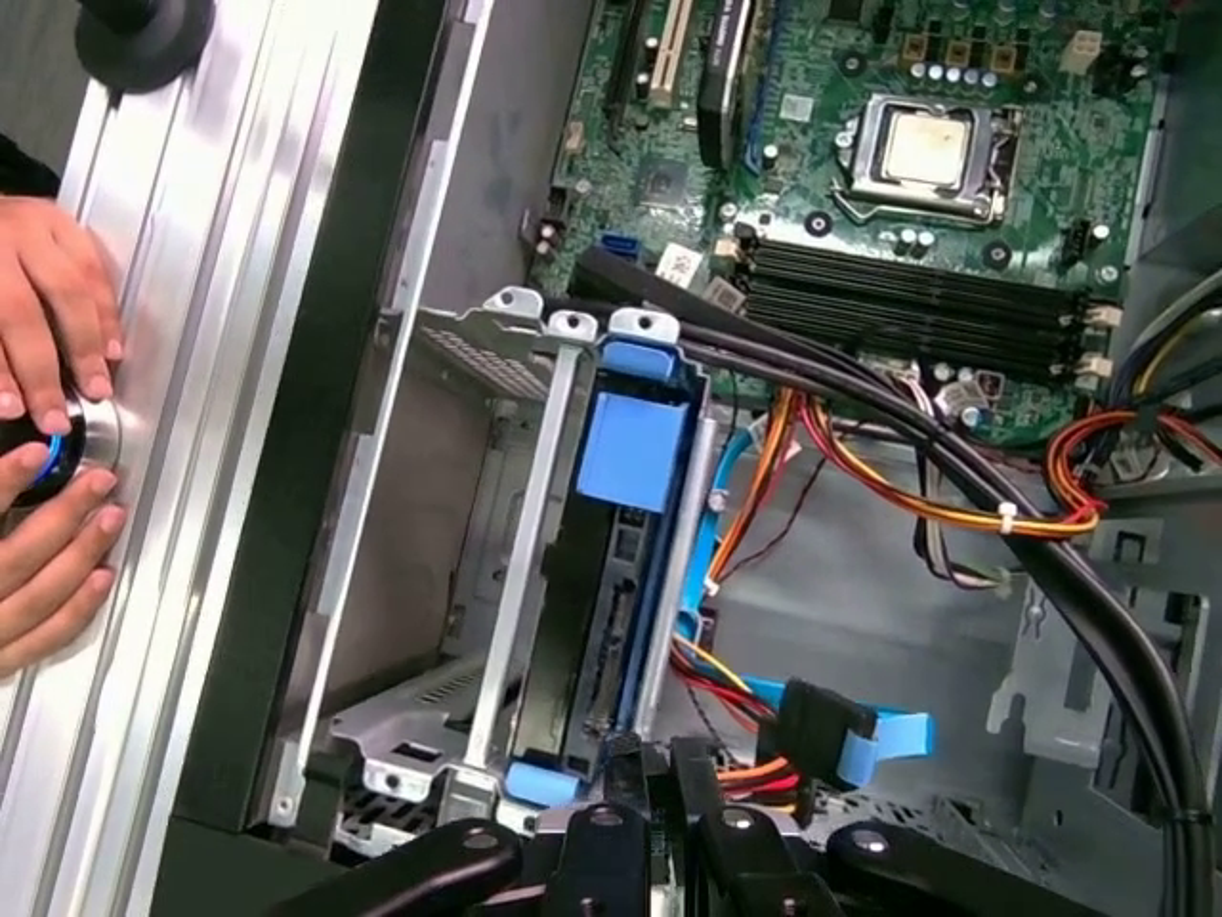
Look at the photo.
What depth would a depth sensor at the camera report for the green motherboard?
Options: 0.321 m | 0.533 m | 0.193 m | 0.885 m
0.321 m

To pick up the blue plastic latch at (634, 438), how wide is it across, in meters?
0.022 m.

